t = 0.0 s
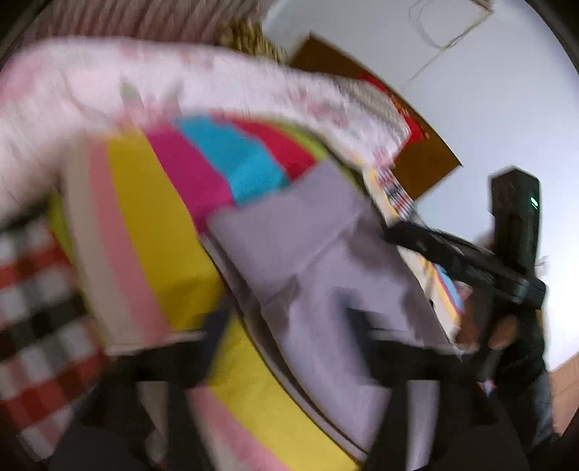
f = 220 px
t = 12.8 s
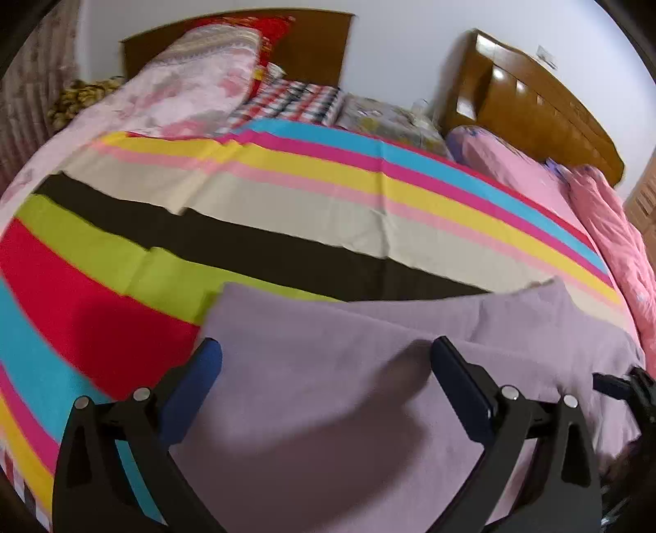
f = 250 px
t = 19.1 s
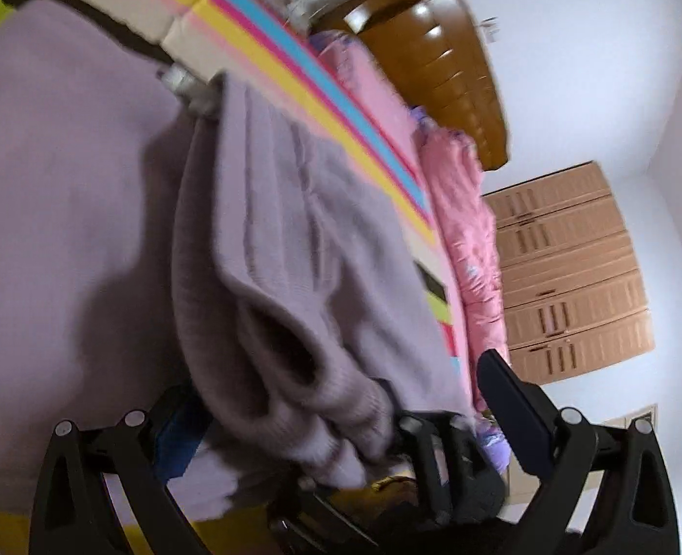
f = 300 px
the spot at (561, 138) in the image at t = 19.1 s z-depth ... 1921 mm
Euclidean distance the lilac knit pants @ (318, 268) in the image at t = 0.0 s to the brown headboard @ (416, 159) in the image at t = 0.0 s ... 1508 mm
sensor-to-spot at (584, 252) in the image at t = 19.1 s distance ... 2137 mm
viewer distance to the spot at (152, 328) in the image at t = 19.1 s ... 118 mm
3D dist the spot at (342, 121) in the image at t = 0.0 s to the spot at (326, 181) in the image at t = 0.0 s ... 930 mm
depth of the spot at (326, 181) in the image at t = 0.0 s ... 190 mm
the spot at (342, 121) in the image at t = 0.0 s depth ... 940 mm
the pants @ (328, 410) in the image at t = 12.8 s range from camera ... 111 mm
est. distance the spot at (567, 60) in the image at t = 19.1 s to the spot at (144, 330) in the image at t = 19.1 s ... 2371 mm
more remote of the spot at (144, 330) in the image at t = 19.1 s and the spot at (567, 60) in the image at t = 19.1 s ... The spot at (567, 60) in the image at t = 19.1 s
